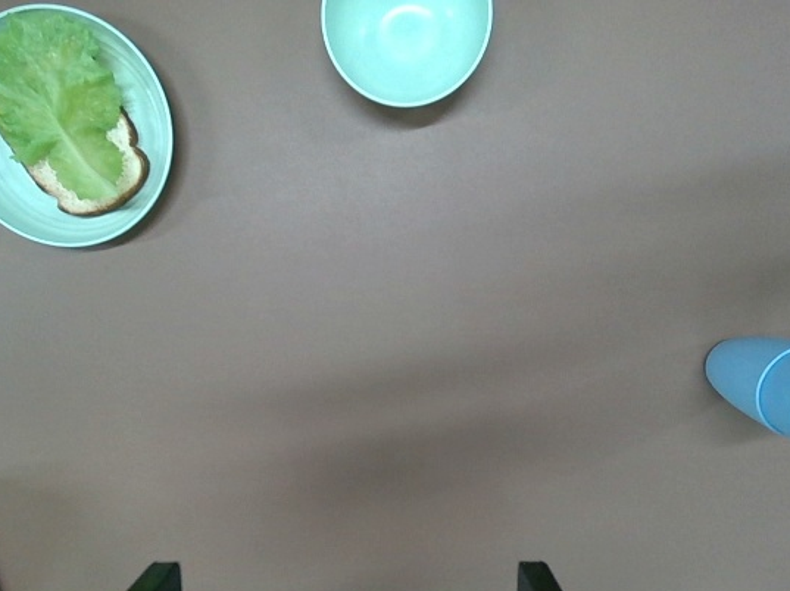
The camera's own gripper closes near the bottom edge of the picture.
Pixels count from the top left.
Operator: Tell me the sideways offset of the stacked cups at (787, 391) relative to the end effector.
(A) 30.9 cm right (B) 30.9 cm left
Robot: (A)
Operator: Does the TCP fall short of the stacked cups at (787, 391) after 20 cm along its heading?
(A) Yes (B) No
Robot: (A)
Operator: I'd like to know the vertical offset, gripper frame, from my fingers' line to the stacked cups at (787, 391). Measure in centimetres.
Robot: 1.5 cm up
